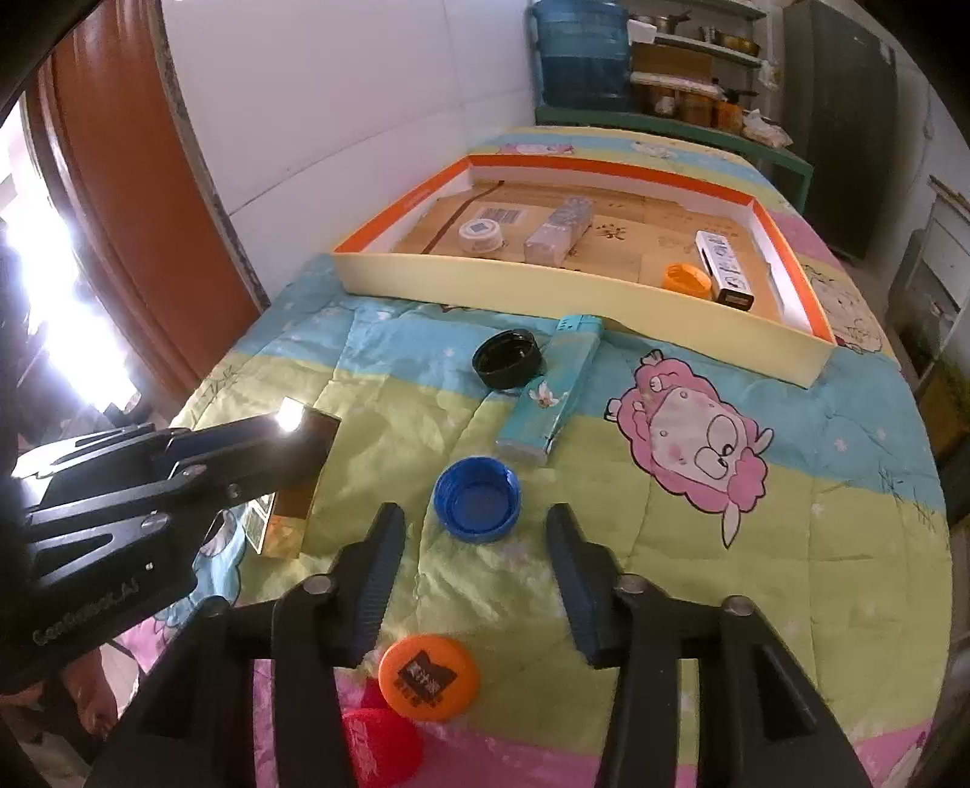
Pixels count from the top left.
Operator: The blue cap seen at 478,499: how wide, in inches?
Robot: About 1.2 in across.
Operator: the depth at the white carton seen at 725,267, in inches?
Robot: It's about 7.5 in away.
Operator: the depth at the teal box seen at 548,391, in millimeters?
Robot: Close to 151 mm.
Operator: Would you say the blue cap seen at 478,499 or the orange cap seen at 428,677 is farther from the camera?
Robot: The blue cap is farther.
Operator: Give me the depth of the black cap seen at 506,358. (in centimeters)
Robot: The black cap seen at 506,358 sits about 16.9 cm away.
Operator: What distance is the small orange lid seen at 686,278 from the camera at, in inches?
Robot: Somewhere near 7.6 in.
